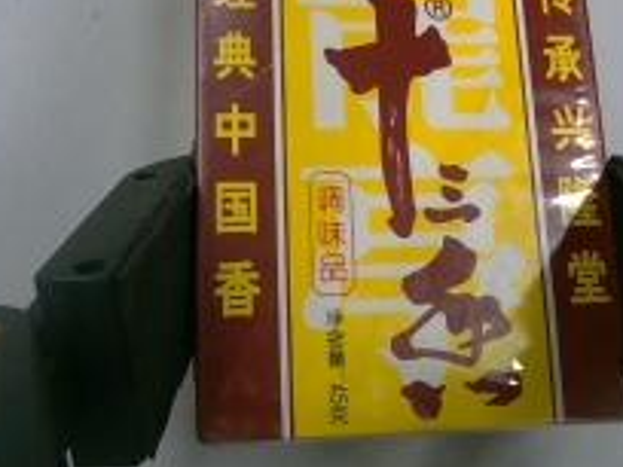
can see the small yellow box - Yes.
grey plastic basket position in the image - Not visible.
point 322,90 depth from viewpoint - 9 centimetres.
